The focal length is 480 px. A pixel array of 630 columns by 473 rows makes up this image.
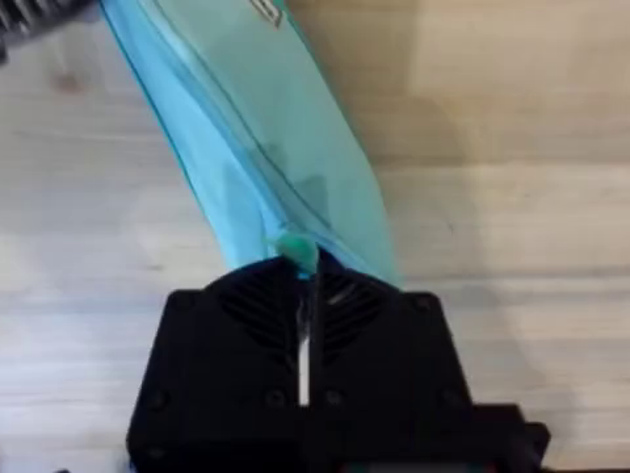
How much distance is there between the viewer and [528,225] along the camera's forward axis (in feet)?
1.081

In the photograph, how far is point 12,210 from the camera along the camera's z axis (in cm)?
29.6

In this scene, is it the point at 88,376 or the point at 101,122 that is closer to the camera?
the point at 101,122

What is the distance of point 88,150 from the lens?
0.280 meters

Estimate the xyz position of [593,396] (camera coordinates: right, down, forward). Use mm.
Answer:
(240, 137, 423)

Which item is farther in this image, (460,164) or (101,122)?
(460,164)

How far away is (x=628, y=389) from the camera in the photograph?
0.422 meters

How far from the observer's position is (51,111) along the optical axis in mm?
267

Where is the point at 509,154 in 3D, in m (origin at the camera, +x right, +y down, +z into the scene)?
(0.121, -0.051, 0.302)

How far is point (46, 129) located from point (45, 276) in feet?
0.348

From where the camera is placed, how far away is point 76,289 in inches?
12.95

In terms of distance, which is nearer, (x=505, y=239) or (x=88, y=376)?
(x=505, y=239)

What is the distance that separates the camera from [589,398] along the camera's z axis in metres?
0.424

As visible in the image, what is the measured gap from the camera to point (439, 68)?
0.272m

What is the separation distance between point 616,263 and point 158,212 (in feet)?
1.055

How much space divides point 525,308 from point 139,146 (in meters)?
0.295

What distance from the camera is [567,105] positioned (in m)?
0.289

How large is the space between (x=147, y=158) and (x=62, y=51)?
0.233 feet

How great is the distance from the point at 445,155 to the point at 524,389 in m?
0.232

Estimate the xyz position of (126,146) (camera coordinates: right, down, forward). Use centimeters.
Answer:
(-11.2, -5.3, 28.1)

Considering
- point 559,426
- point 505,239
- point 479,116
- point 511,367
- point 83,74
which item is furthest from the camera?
point 559,426

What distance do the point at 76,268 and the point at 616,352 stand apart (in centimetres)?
41.9

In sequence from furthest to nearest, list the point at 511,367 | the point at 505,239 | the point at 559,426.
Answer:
1. the point at 559,426
2. the point at 511,367
3. the point at 505,239
